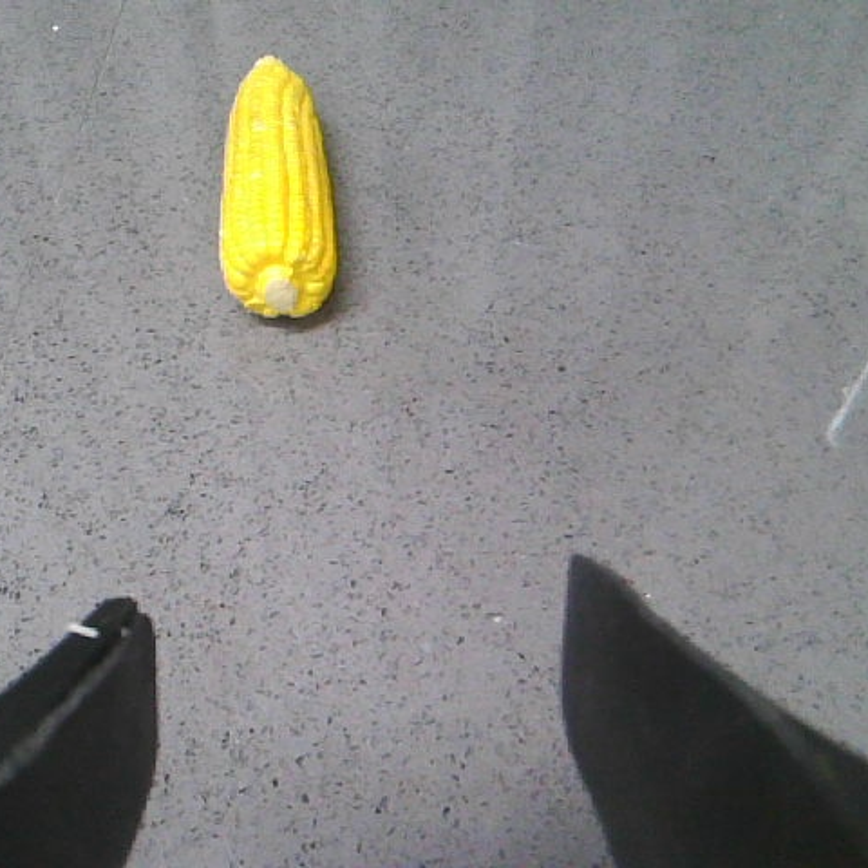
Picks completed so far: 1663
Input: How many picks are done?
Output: 1663 picks have been completed so far.
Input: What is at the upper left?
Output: It is a yellow ear of corn.
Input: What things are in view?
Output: An ear of corn, a speckled grey surface and two dark gripper fingers are in view.
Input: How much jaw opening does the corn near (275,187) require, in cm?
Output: Probably around 5.0 centimetres.
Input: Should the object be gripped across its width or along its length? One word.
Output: Width
